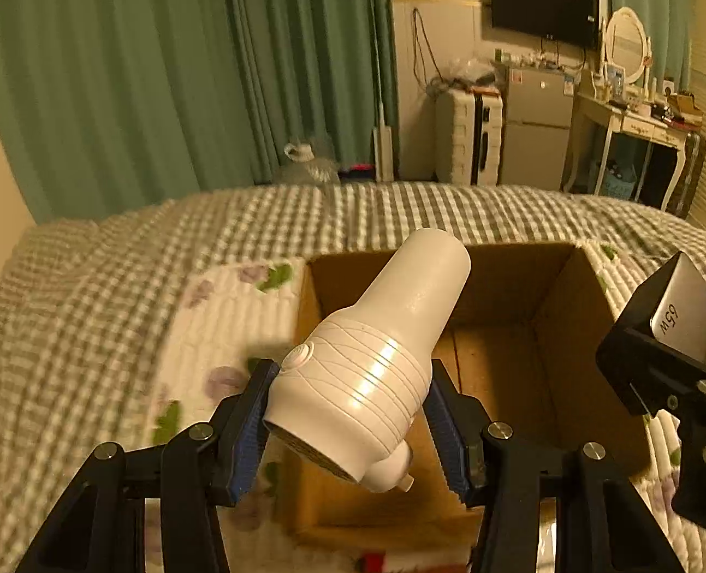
The camera sees point [309, 97] at a depth of 5.9 feet.
The estimated depth of point [537, 243] from the camera is 0.7 feet.
Measured from the camera, point [540, 411] is 0.8 feet away.
Relative to the camera, point [378, 141] sits at a depth of 6.4 feet.
